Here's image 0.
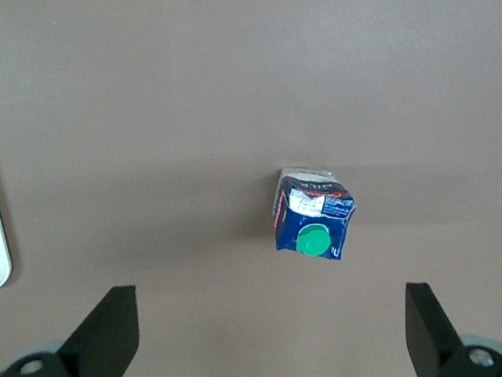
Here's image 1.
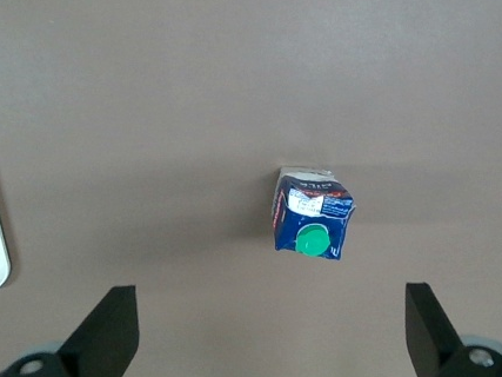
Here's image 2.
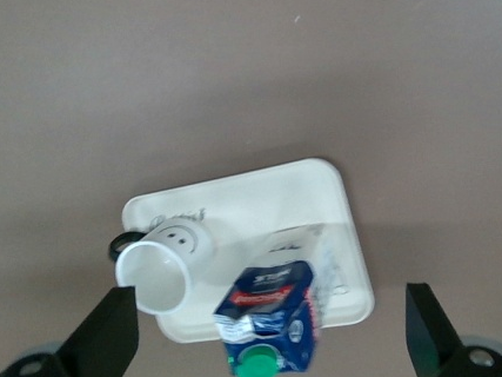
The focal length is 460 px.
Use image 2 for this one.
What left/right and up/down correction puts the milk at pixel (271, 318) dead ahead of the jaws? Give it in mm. left: 12 mm, then down: 123 mm
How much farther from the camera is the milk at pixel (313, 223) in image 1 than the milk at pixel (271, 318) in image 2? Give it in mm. 73 mm
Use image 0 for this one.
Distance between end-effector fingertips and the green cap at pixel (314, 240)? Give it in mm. 291 mm
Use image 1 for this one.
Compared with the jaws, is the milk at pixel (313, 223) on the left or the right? right
